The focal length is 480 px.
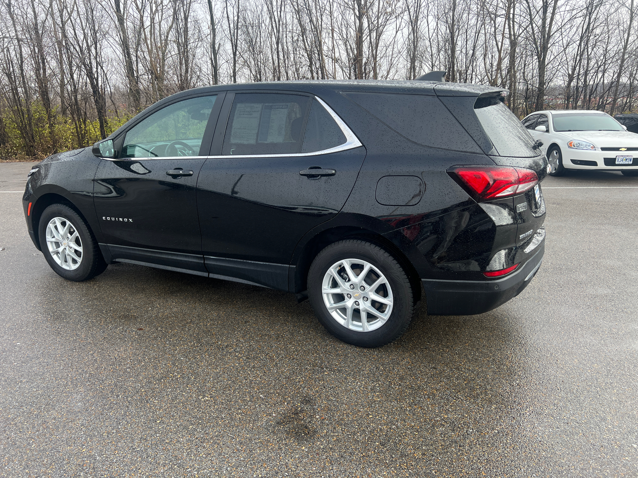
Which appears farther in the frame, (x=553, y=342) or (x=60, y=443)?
(x=553, y=342)

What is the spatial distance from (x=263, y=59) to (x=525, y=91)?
10.8 m

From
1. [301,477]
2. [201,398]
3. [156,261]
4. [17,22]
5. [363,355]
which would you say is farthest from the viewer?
[17,22]

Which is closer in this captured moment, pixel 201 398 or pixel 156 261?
pixel 201 398

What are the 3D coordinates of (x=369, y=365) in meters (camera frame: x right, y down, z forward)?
(0.32, 0.80, 3.03)

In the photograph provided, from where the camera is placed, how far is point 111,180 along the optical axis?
13.4ft

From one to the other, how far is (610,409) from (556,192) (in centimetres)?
770

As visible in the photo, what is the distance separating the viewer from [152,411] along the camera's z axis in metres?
2.56

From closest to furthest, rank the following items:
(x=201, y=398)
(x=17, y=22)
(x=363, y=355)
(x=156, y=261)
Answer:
(x=201, y=398) → (x=363, y=355) → (x=156, y=261) → (x=17, y=22)

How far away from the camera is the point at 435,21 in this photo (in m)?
19.9

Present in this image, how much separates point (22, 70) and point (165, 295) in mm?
15892

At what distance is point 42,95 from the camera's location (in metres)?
16.4

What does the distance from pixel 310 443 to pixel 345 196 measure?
1.46m

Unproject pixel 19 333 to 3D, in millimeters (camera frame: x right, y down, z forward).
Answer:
(-2165, 682, 3484)

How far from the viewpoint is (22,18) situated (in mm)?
15797

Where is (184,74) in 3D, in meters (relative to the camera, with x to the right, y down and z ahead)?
(-4.85, -5.96, 17.42)

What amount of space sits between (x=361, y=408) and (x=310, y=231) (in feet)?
3.87

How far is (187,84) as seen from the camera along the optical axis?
17.5 metres

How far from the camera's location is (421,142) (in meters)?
2.95

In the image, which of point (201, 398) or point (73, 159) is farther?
point (73, 159)

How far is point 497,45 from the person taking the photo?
63.9 feet

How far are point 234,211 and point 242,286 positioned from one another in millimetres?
1192

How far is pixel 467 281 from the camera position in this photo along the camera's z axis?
290 centimetres
